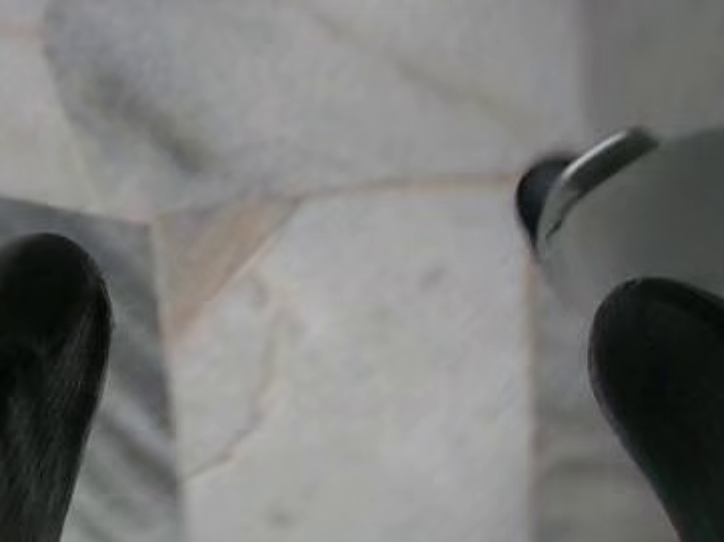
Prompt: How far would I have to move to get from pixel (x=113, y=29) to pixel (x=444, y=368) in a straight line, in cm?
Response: 36.3 cm

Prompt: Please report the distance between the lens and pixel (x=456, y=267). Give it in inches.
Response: 24.0 in

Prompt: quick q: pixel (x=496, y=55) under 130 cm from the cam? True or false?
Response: true

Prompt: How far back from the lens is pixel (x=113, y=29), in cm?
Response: 61.3 cm

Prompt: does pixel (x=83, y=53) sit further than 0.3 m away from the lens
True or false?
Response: true

